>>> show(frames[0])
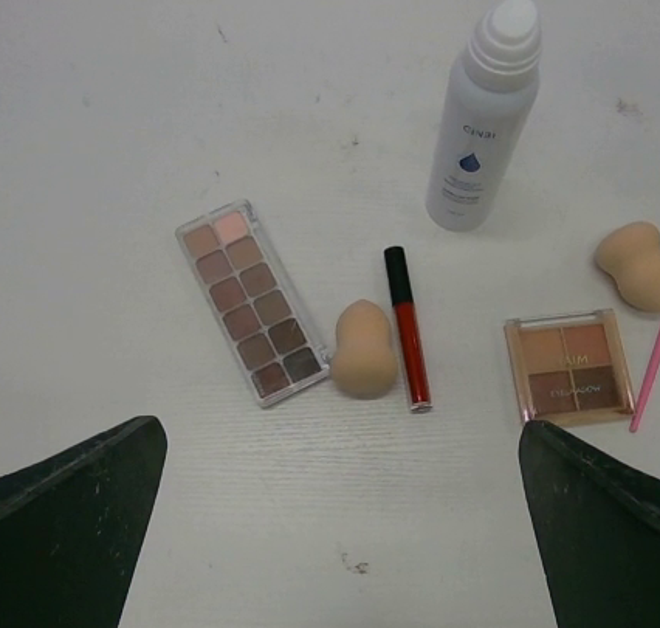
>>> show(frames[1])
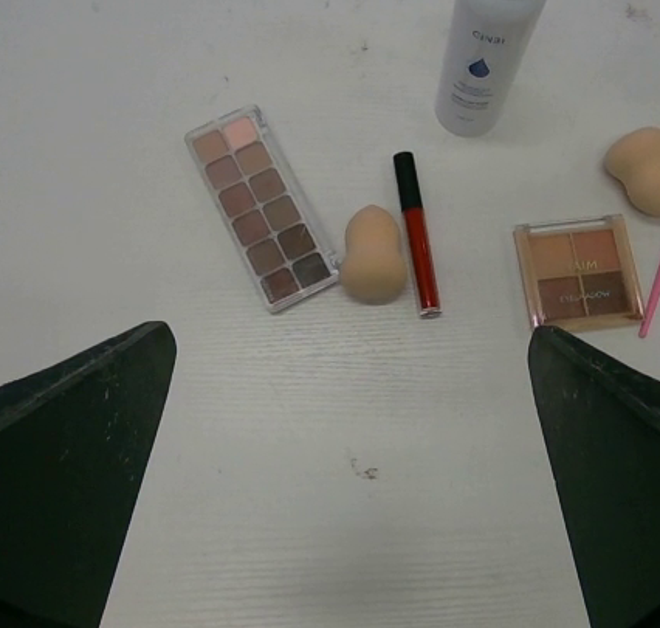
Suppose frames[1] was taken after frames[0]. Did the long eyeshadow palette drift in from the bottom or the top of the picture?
the bottom
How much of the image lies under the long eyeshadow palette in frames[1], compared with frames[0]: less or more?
more
